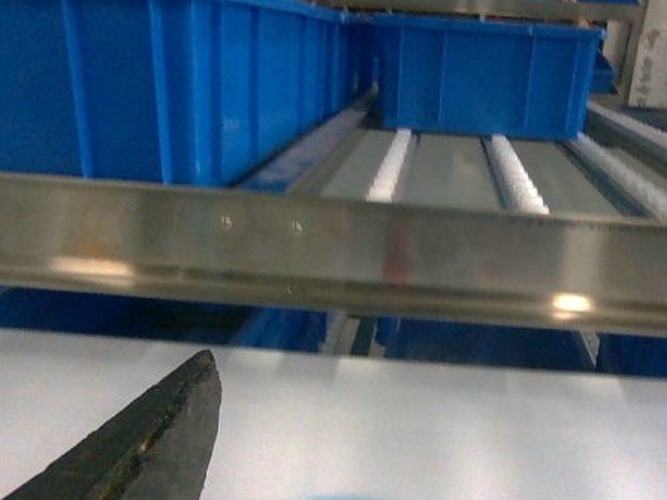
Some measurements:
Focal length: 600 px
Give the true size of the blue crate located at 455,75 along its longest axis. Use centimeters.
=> 32.8 centimetres
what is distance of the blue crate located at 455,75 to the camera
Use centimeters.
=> 92.0 centimetres
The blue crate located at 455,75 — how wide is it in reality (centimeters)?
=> 16.7 centimetres
